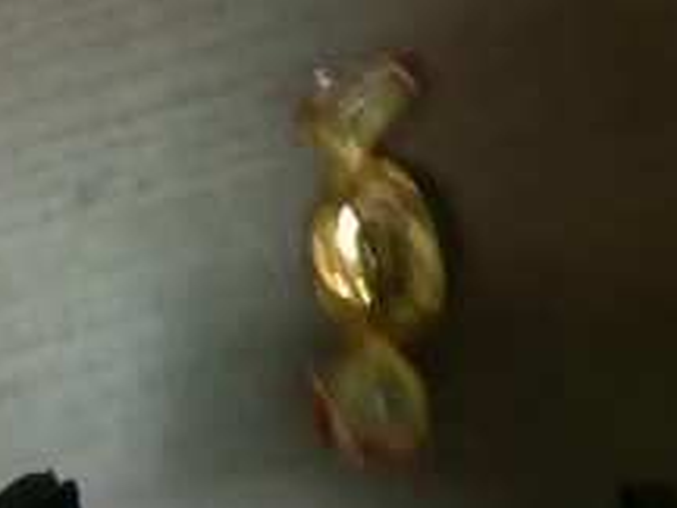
The distance from the camera to the gold candy @ x=371, y=255 is 14 cm.
The distance between the camera and the point at x=280, y=142 comes out to 16 cm.
From the point at x=189, y=89 to the gold candy @ x=371, y=255 it is 4 cm.
The estimated depth of the point at x=531, y=36 from the camera is 15 cm.
